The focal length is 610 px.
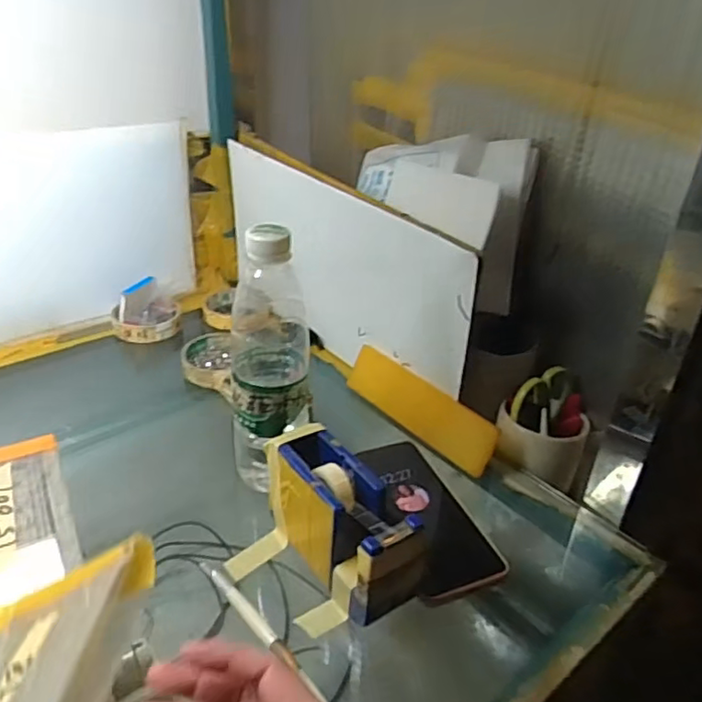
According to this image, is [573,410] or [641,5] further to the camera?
[573,410]

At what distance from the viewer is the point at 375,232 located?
613 millimetres

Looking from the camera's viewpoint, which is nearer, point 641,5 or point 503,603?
point 641,5

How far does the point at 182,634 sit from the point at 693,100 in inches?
25.55

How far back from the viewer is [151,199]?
0.829 metres

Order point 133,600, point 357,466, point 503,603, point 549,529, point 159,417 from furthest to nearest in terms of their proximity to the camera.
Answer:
1. point 159,417
2. point 503,603
3. point 549,529
4. point 357,466
5. point 133,600

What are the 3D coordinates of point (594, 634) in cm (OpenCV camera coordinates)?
(17.3, 20.1, 43.7)

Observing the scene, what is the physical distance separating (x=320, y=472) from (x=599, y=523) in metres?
0.260

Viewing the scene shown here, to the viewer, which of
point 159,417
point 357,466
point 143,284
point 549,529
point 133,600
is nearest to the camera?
point 133,600

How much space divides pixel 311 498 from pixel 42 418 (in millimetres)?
563

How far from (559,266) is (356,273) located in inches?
8.22

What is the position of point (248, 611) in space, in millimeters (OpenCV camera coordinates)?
(-70, 179, 422)

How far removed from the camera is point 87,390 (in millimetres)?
858

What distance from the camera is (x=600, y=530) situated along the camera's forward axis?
0.527 meters

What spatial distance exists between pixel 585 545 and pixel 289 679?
13.55 inches

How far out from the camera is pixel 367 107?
818 millimetres

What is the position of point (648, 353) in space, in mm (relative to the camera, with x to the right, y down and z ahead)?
(222, 2, 459)

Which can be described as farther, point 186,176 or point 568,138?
point 186,176

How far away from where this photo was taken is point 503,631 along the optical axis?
2.024 ft

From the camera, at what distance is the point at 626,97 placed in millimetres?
511

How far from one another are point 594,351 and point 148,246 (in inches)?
23.14

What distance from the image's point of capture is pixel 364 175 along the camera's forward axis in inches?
28.97

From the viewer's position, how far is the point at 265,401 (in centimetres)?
48.0
